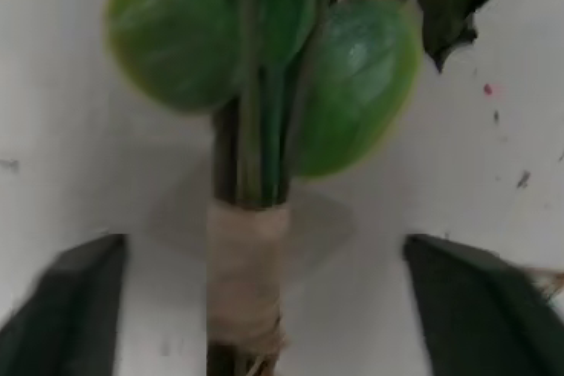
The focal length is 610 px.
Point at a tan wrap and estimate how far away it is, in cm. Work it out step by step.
Pixel: (248, 277)
Edge pixels: (207, 277), (282, 281)
Size in the image = √((282 - 207)² + (281 - 277)²) = 75 px
Physical size ≈ 1.2 cm
Distance = focal length · physical size / size in the image = 610 · 1.2 / 75 = 9.8 cm
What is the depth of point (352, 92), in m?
0.088
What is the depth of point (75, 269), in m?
0.092
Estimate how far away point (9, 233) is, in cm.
10.7
